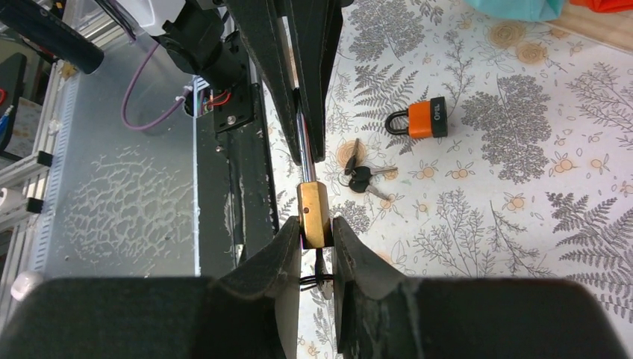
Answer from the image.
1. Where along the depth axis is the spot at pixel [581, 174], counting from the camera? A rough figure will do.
0.31 m
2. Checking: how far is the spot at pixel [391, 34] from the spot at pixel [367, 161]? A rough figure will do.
0.19 m
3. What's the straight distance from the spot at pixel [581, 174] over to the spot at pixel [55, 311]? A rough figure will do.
0.40 m
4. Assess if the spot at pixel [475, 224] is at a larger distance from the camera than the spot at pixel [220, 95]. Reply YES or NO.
NO
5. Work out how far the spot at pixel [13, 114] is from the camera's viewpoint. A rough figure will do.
0.90 m
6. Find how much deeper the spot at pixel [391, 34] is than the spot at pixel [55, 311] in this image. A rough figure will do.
0.42 m
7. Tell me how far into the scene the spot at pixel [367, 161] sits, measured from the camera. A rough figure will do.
0.41 m
